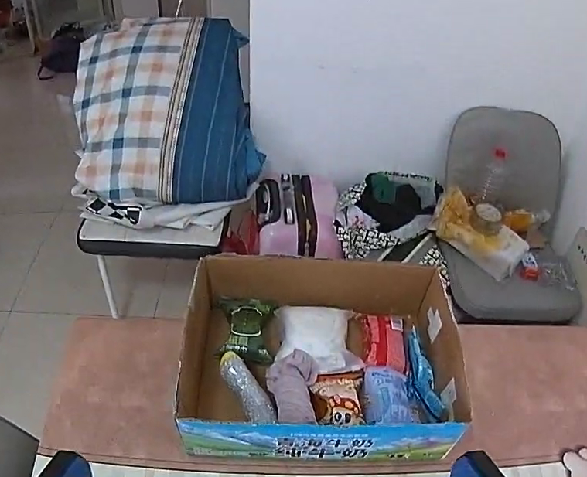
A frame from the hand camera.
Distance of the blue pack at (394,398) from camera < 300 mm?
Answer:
No.
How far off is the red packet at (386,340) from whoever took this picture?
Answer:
Roughly 656 mm from the viewpoint.
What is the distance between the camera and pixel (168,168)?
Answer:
Estimated at 1258 mm.
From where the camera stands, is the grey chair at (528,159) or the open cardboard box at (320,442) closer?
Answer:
Looks like the open cardboard box.
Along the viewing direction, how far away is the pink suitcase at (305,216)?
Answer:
Somewhere near 1284 mm.
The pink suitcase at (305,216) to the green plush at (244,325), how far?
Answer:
I get 668 mm.
